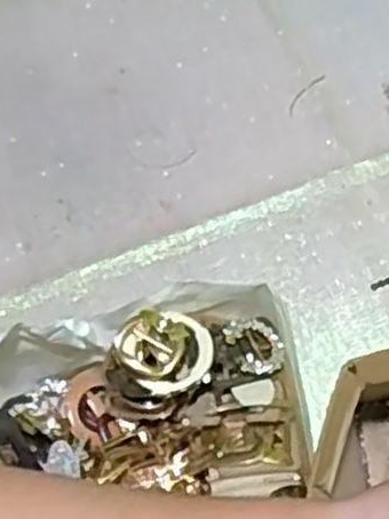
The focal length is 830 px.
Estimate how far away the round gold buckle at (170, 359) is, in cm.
47.4
